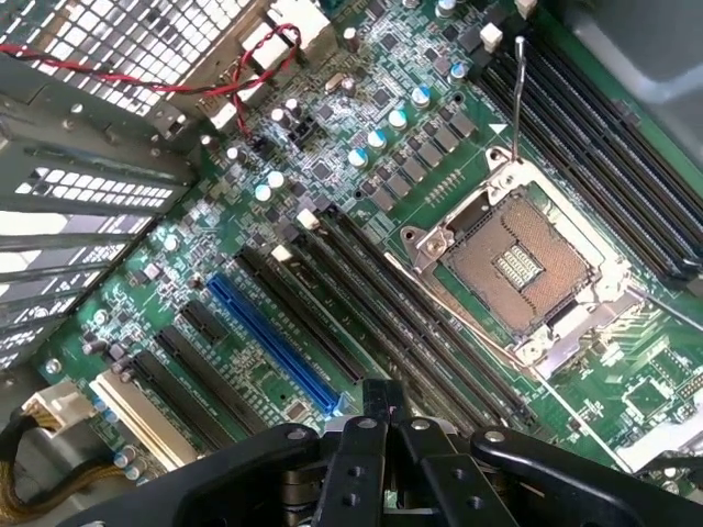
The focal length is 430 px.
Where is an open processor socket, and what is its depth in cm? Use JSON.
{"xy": [526, 261], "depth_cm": 21.0}
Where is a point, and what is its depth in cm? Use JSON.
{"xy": [379, 404], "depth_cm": 13.1}
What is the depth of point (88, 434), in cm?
24.0
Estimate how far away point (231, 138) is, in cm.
21.9
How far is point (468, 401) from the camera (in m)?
0.218
